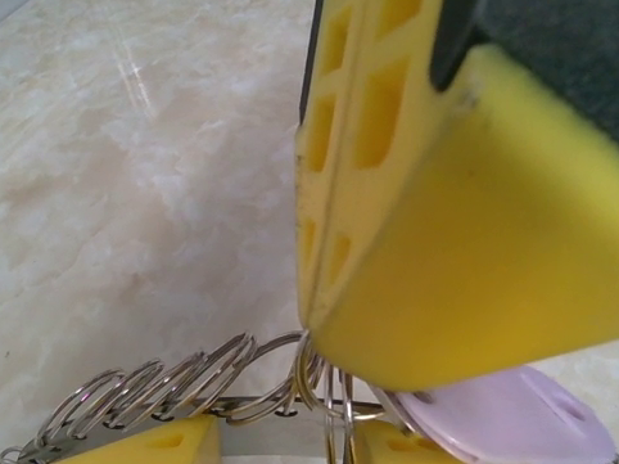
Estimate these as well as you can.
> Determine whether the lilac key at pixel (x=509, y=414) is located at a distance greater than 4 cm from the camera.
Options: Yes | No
Yes
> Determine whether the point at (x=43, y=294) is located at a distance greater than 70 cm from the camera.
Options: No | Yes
No
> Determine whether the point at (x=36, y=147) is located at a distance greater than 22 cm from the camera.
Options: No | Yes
Yes
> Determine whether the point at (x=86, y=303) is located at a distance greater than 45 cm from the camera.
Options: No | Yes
No
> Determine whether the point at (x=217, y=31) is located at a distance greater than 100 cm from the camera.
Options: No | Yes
No
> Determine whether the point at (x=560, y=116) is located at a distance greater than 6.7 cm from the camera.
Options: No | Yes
No
